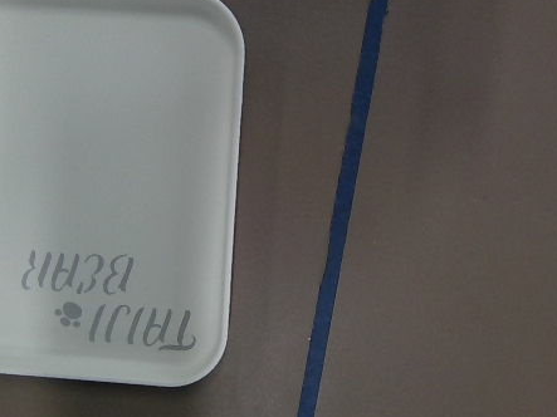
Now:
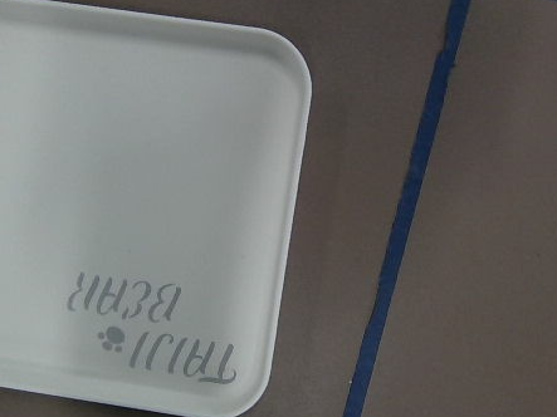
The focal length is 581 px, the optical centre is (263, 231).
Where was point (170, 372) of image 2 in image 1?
[130, 343]
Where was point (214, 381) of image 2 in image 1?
[174, 348]
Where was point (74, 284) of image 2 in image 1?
[27, 262]
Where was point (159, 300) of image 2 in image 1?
[112, 272]
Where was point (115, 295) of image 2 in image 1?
[68, 271]
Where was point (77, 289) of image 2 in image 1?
[30, 267]
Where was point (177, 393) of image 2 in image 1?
[139, 363]
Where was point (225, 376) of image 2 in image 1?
[185, 342]
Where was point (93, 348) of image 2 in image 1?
[51, 325]
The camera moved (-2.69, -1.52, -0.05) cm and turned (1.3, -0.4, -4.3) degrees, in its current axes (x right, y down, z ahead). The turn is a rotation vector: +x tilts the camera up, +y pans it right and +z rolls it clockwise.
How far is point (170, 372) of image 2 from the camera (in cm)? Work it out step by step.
Match in image 1: (130, 343)
Lens distortion: small
With the camera's turn undone = (130, 343) rotated by (-1.3, 0.4, 4.3) degrees = (125, 346)
Shift in x = 125 - 170 = -45 px
Pixels from centre = 125 - 263 = -138 px
Depth = (focal length · move right - pixels from centre · move ahead) / shift = (581 · (-2.69) - (-138) · (-0.05)) / (-45) = (-1562.89 - 6.9) / (-45) = -1569.79 / (-45) = 34.9 cm
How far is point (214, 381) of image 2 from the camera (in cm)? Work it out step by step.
Match in image 1: (174, 348)
Lens distortion: small
With the camera's turn undone = (174, 348) rotated by (-1.3, 0.4, 4.3) degrees = (169, 355)
Shift in x = 169 - 214 = -45 px
Pixels from centre = 169 - 263 = -94 px
Depth = (focal length · move right - pixels from centre · move ahead) / shift = (581 · (-2.69) - (-94) · (-0.05)) / (-45) = (-1562.89 - 4.7) / (-45) = -1567.59 / (-45) = 34.8 cm
